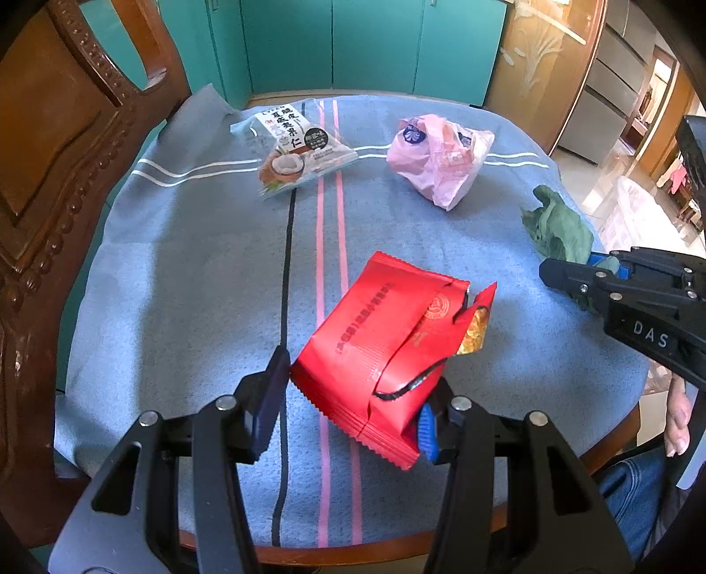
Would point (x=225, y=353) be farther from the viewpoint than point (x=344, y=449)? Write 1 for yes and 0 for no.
1
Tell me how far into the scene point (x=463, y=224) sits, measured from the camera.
Roughly 17.8 centimeters from the viewpoint.
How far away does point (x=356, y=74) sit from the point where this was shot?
Somewhere near 107.3 centimeters.
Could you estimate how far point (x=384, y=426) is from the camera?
About 8.1 centimeters from the camera.
